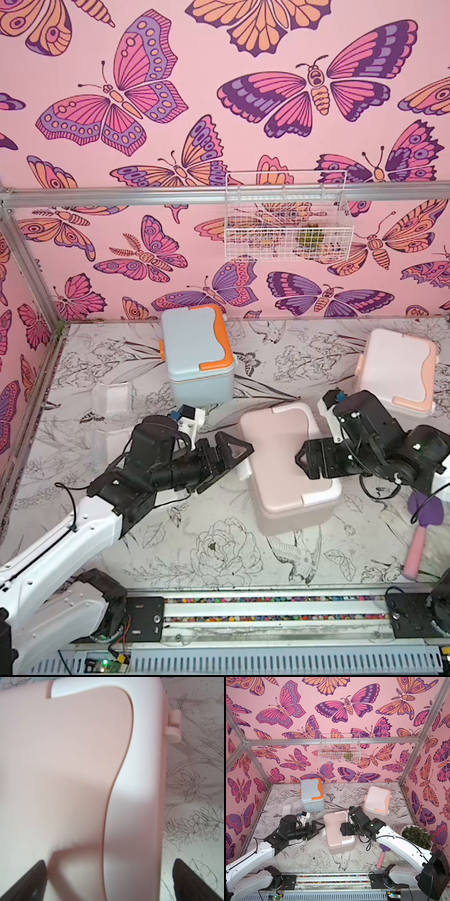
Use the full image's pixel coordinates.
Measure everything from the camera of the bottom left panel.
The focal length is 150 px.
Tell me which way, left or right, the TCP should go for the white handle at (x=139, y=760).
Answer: right
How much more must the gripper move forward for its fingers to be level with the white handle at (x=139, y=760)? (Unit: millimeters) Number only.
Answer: 19
